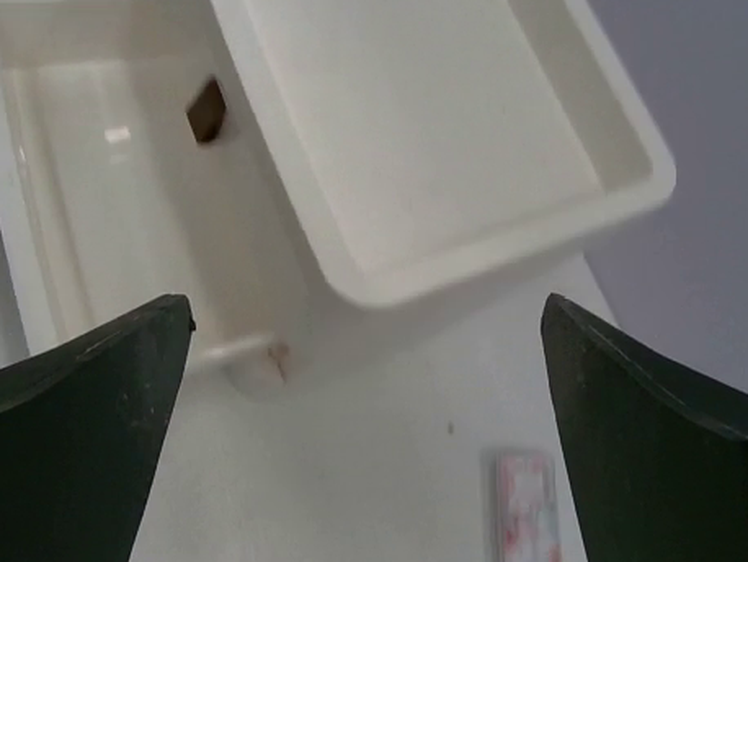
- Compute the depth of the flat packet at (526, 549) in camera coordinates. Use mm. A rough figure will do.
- Approximately 499 millimeters.
